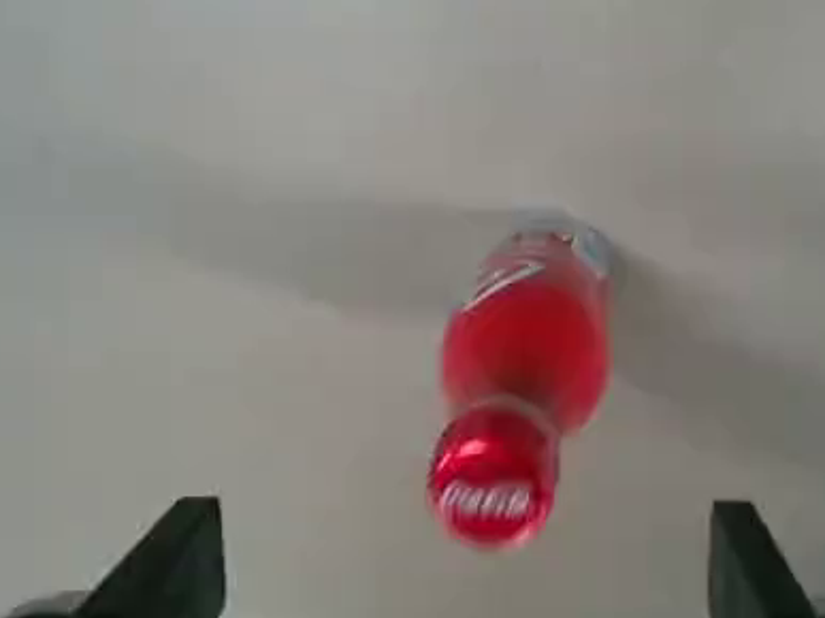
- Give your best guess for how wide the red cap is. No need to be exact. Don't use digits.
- three centimetres
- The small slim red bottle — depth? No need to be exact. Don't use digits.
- twenty-four centimetres
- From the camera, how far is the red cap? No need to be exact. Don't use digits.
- nineteen centimetres
